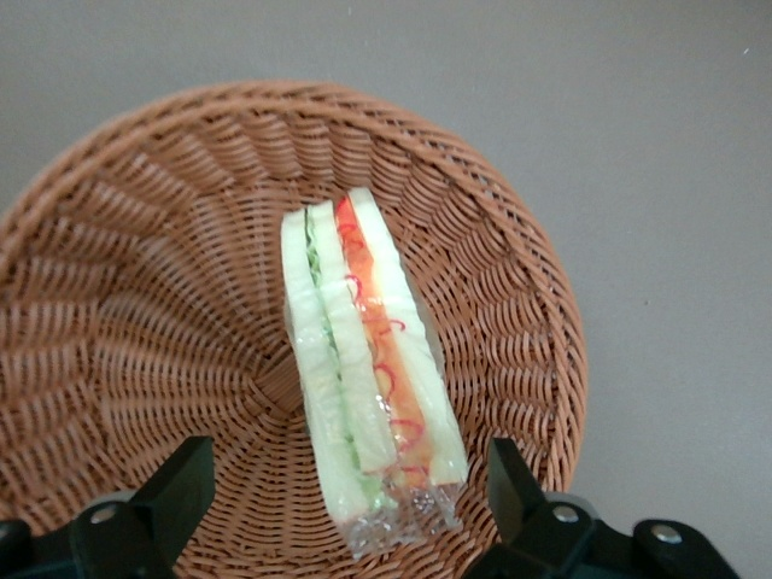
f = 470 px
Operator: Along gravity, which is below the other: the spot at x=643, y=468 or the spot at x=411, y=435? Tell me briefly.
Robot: The one that's lower is the spot at x=643, y=468.
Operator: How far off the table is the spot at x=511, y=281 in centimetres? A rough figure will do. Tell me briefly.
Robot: The spot at x=511, y=281 is 4 cm above the table.
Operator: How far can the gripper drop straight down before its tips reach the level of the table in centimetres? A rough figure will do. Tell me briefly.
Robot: The fingertips are 11 cm off the table.
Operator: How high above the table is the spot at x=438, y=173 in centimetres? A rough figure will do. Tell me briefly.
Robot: Relative to the table, the height of the spot at x=438, y=173 is 5 cm.
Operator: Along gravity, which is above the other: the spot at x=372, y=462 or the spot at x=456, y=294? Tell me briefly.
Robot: The one that's higher is the spot at x=372, y=462.
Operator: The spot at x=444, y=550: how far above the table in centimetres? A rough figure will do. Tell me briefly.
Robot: Measured up from the table, the spot at x=444, y=550 is at 4 cm.
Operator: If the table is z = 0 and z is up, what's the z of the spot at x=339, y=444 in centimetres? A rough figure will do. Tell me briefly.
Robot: Measured up from the table, the spot at x=339, y=444 is at 13 cm.
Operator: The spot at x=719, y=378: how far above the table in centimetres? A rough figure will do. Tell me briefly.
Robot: The spot at x=719, y=378 is 0 cm above the table.
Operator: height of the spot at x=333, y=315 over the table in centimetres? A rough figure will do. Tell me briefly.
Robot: The spot at x=333, y=315 is 9 cm above the table.
